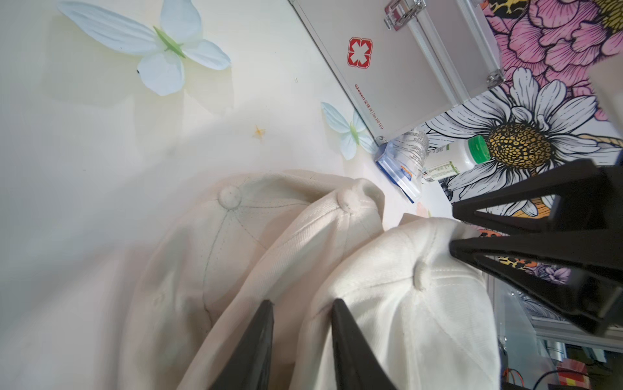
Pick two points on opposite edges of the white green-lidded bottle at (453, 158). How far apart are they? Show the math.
Actual size ≈ 4.8 cm
Opposite edges: (448, 144), (458, 173)
Size in the image = sqrt((458 - 448)^2 + (173 - 144)^2) = 31 px
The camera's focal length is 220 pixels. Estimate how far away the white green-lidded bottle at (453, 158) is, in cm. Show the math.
Distance from the camera = focal length * actual size / size in the image = 220 * 4.8 / 31 = 34.1 cm
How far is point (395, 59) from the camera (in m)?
0.284
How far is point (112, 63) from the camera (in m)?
0.172
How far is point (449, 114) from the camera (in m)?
0.457
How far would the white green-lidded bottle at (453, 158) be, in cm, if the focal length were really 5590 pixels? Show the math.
Distance from the camera = focal length * actual size / size in the image = 5590 * 4.8 / 31 = 865.5 cm
